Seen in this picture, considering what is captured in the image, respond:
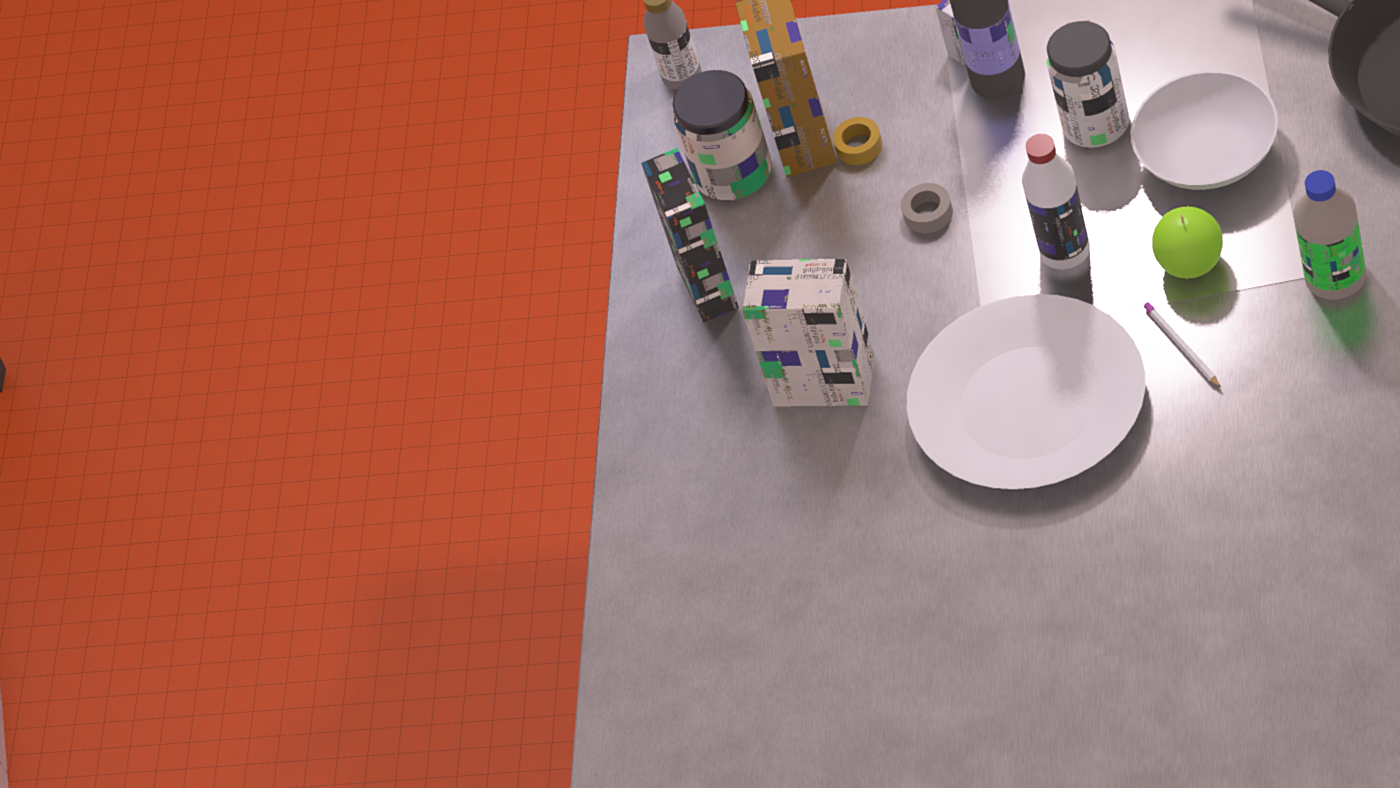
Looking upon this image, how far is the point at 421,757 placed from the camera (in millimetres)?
5713

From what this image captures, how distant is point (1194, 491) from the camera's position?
4825 mm

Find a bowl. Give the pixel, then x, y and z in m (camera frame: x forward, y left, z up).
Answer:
[1204, 129], at (5.092, -0.530, 0.278)

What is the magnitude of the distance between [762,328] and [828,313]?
76 millimetres

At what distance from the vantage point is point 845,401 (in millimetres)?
4972

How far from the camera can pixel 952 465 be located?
487.9 cm

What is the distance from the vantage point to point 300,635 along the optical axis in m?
5.857

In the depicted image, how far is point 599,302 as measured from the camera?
6.070 metres

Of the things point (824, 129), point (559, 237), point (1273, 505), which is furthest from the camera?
point (559, 237)

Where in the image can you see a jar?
(721,135)

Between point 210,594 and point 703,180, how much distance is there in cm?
108.5

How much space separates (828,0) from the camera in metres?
6.293

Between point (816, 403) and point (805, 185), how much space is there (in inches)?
11.66

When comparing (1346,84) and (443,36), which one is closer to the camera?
(1346,84)

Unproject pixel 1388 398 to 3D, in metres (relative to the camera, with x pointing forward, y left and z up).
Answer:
(4.843, -0.688, -0.004)

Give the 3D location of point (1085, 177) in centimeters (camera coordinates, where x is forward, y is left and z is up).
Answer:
(509.2, -40.5, 22.8)

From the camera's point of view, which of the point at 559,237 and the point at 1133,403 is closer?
the point at 1133,403

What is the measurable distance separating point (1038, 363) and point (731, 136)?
417 millimetres

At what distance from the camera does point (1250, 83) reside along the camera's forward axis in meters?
5.066
